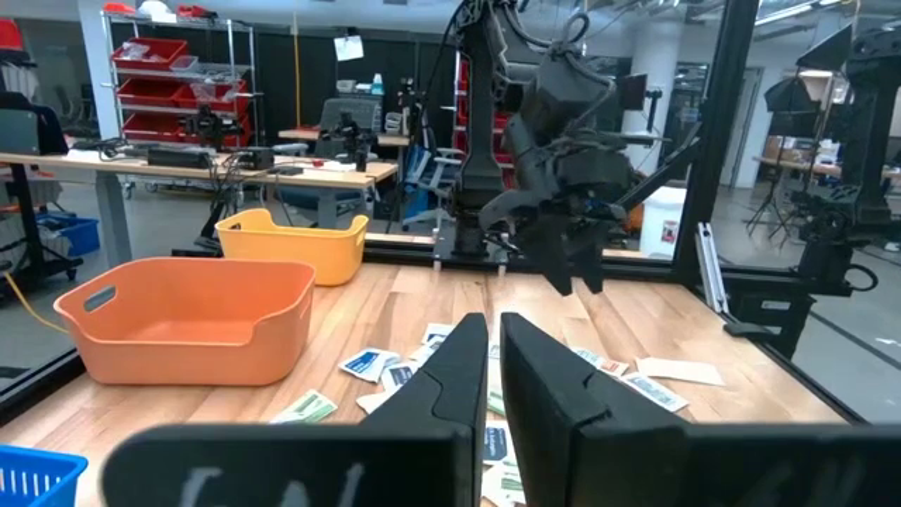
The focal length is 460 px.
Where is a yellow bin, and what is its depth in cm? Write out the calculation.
Position in the image: (258, 240)
Edge pixels: (221, 242), (362, 252)
Size in pixels = √((362 − 221)² + (252 − 242)²) = 141 px
Real size ≈ 19.2 cm
Distance = focal length × real size ÷ size in pixels = 460 × 19.2 ÷ 141 = 62.6 cm
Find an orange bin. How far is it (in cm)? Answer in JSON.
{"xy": [179, 321], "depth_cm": 50.9}
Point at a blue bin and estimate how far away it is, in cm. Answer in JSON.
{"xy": [38, 472], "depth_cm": 25.4}
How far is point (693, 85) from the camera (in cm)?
410.7
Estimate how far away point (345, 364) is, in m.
0.46
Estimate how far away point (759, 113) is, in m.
4.78
